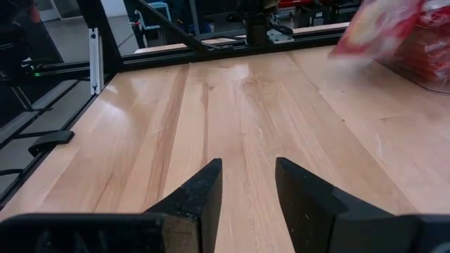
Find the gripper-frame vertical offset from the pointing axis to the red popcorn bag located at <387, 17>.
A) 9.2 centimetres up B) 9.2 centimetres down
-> A
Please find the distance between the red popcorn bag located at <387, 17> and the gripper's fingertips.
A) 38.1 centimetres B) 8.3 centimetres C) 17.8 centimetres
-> A
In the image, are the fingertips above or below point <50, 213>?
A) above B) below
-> A
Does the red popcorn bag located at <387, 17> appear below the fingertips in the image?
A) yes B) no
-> B
